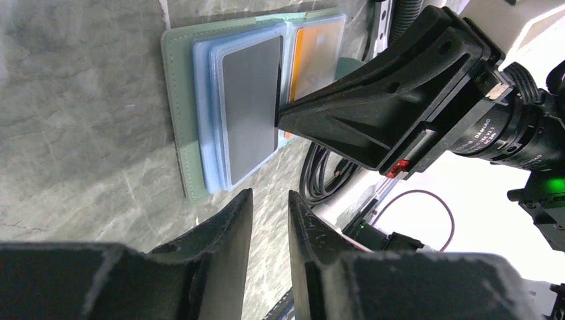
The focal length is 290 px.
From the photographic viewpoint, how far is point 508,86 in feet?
0.467

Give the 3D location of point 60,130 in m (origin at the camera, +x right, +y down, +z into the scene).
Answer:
(-0.087, -0.012, 0.111)

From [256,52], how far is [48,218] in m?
0.127

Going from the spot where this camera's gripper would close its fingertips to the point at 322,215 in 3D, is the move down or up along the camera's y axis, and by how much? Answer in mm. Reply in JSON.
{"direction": "down", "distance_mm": 48}

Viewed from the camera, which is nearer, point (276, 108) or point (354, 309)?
point (354, 309)

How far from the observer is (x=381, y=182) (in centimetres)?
64.7

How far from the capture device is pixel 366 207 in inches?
25.55

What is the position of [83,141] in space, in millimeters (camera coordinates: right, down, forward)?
(-84, -9, 120)

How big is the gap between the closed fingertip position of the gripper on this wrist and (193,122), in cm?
5.7

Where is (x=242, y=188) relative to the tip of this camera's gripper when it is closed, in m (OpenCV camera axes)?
(-0.025, 0.003, 0.078)

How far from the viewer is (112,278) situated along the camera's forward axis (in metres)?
0.034

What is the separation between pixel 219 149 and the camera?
16.9 cm

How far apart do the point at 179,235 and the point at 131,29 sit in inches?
5.08

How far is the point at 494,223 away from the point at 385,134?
70.5 cm

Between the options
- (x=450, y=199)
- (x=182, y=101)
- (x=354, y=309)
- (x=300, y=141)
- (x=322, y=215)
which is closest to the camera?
(x=354, y=309)

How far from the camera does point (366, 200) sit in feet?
2.009

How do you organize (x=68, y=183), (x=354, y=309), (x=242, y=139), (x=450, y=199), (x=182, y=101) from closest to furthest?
1. (x=354, y=309)
2. (x=68, y=183)
3. (x=182, y=101)
4. (x=242, y=139)
5. (x=450, y=199)

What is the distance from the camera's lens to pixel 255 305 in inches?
14.41

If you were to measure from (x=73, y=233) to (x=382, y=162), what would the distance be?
188mm

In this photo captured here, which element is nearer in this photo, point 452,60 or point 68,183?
point 68,183

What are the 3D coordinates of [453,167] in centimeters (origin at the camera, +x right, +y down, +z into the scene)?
(43.6, 1.5, 72.4)

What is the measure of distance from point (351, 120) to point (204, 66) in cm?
10.6

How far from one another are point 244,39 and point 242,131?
0.176 ft

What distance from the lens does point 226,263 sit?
8.4 centimetres

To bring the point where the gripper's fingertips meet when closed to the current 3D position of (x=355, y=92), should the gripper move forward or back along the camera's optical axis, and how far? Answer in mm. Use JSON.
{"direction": "forward", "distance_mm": 36}

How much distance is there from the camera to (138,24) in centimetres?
11.7

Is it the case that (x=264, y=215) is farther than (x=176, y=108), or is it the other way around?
(x=264, y=215)
